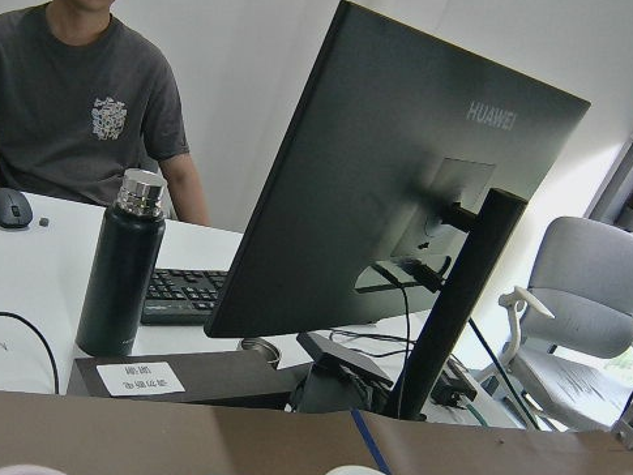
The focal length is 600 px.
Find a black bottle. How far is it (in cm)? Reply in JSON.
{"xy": [131, 238], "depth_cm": 66.1}
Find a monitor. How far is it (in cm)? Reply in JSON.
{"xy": [409, 127], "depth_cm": 55.6}
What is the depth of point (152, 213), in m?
0.669
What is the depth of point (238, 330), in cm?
60.2
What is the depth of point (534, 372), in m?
1.829
